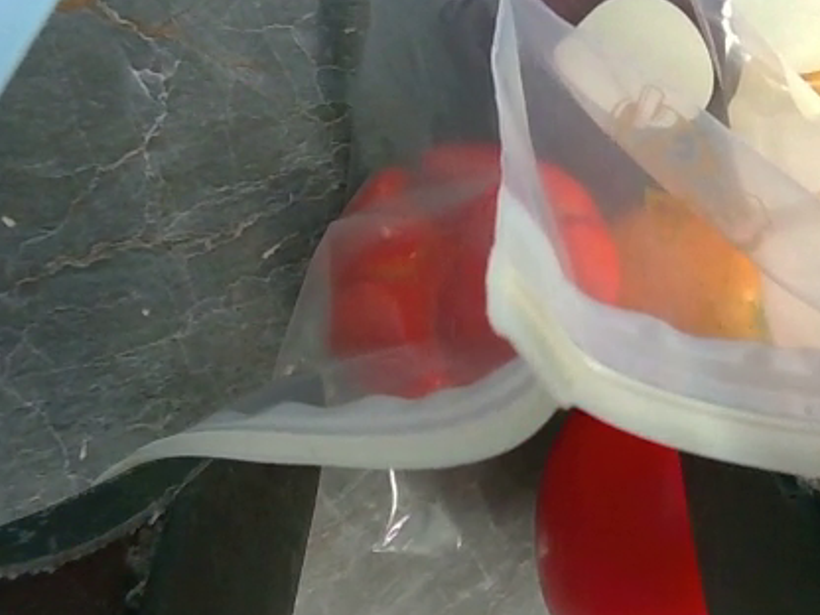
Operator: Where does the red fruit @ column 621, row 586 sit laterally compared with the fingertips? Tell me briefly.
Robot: From here, 2.6 cm right.
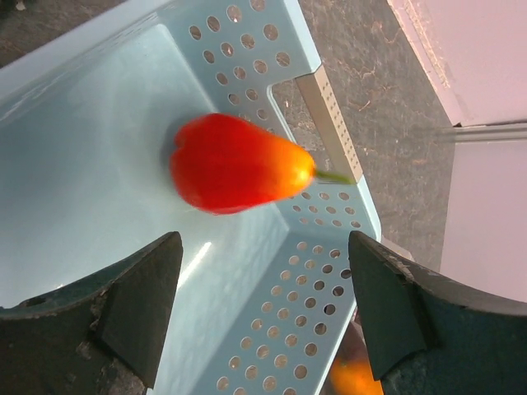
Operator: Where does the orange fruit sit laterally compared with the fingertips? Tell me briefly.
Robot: From here, 9.0 cm right.
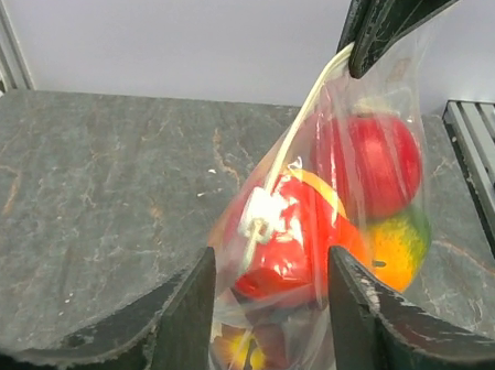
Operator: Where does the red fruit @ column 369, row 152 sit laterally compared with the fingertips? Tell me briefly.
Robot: From here, 5.3 cm right.
